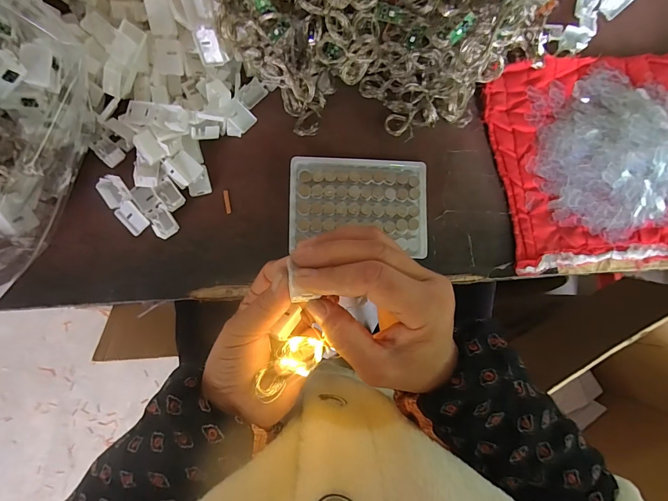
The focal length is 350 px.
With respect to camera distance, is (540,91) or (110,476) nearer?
(110,476)

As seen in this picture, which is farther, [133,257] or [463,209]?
[463,209]

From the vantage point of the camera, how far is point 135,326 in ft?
2.603

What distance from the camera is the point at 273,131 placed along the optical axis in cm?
33.3

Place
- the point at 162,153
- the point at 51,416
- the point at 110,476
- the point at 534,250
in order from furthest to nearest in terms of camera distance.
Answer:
the point at 51,416
the point at 534,250
the point at 162,153
the point at 110,476

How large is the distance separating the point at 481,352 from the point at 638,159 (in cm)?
27.3

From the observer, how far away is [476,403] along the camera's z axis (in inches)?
8.82

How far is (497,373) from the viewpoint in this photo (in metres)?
0.226

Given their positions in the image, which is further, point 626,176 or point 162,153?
point 626,176

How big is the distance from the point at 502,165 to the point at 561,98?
9.9 cm

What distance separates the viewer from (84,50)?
10.99 inches

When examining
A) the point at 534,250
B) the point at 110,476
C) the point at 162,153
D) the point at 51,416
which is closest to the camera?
the point at 110,476

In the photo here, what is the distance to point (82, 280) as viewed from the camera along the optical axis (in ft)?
0.995

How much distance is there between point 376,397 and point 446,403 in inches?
3.12

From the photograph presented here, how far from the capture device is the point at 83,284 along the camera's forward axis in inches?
11.93

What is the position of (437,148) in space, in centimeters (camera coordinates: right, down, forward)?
(10.3, -10.1, 34.5)

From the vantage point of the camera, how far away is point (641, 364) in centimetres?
78.5

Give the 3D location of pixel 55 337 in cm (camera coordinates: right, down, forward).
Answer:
(-75.5, 23.4, 93.8)

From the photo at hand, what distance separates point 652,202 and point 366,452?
0.370m

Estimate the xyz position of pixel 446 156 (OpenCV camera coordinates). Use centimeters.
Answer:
(11.2, -9.4, 34.7)

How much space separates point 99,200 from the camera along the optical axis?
11.84 inches

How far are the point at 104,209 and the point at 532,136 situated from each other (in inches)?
16.17

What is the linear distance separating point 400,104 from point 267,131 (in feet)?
0.415
